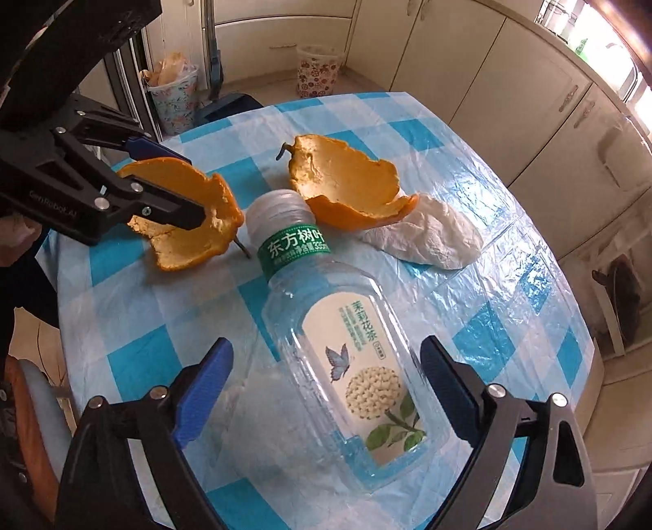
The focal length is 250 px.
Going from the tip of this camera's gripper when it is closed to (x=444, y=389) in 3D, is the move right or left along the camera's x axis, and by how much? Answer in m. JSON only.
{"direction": "right", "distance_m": 0.046}

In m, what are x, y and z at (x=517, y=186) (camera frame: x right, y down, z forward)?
(0.757, -0.346, 0.733)

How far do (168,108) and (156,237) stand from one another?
2.878ft

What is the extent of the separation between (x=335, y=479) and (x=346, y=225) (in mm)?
174

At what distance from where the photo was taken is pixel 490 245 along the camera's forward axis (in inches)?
8.51

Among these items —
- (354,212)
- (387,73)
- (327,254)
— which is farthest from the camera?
(387,73)

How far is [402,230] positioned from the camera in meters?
0.20

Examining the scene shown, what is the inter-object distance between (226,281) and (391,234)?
0.433 ft

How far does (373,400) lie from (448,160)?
0.28 m

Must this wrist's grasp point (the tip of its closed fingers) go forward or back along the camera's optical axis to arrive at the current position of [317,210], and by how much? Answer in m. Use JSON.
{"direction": "forward", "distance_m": 0.041}

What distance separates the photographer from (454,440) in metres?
0.14

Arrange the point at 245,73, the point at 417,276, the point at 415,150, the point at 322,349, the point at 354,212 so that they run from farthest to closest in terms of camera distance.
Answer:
the point at 245,73, the point at 415,150, the point at 417,276, the point at 354,212, the point at 322,349

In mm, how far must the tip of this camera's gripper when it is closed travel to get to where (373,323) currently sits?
32

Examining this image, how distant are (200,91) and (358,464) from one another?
109.4 cm

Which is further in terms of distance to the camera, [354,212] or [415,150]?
[415,150]

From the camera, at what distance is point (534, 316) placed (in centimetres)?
19.2

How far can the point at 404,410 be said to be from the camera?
0.10 m

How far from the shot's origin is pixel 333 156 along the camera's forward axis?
0.641 feet

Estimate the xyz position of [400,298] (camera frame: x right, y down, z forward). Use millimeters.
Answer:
(55, 18, 180)

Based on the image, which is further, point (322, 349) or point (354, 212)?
point (354, 212)

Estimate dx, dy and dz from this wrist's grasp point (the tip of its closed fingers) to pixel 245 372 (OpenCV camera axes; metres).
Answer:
(-0.052, 0.025, 0.014)

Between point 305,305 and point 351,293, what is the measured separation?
2.1cm

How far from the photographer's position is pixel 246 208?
0.622 feet

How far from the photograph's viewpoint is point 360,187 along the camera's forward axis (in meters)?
0.20

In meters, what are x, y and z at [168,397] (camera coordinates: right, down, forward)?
(-0.053, 0.042, 0.065)

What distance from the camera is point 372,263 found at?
18.8 centimetres

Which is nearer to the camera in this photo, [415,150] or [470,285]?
[470,285]
